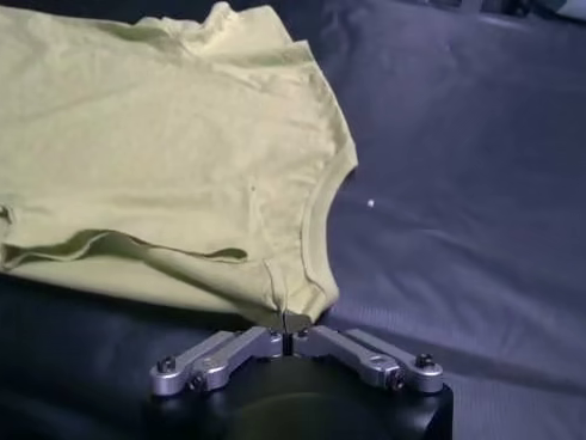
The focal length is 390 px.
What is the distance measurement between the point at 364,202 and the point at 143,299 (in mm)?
193

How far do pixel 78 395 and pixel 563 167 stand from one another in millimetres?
439

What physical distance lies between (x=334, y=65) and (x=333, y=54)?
2.3 cm

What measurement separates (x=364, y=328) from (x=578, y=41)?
49.8 cm

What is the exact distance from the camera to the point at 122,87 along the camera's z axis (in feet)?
1.313

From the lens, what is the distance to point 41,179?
1.049ft

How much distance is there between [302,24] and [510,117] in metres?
0.274

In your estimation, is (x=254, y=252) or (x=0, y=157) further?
(x=0, y=157)

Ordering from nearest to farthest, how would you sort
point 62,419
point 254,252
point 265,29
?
point 62,419, point 254,252, point 265,29

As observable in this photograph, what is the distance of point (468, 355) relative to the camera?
264 millimetres

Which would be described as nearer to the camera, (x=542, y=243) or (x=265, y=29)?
(x=542, y=243)

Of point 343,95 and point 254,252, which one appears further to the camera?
point 343,95

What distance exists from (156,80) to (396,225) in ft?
0.947

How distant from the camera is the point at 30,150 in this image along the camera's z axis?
1.115ft

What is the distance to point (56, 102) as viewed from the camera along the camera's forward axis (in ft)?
1.253

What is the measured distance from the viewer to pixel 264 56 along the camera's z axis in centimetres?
44.3

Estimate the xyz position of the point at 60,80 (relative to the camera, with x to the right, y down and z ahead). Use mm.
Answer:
(-250, -150, 403)

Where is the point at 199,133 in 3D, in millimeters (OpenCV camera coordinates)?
(-88, -82, 366)

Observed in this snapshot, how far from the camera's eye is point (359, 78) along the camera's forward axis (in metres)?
0.449

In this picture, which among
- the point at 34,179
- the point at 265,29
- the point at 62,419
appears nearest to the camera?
the point at 62,419

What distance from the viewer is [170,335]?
10.06 inches

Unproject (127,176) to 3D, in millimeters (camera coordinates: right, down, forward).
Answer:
(-144, -38, 329)

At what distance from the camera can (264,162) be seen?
348mm
